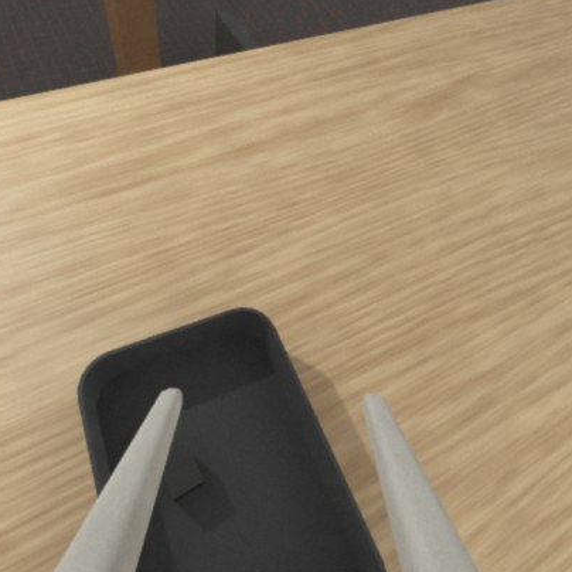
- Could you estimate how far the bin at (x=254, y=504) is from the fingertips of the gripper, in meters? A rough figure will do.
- 0.31 meters
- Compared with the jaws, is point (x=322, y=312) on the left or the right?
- right
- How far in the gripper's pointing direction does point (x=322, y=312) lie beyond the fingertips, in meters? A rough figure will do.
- 0.33 meters
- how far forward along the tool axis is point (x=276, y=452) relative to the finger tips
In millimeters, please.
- 207 millimeters
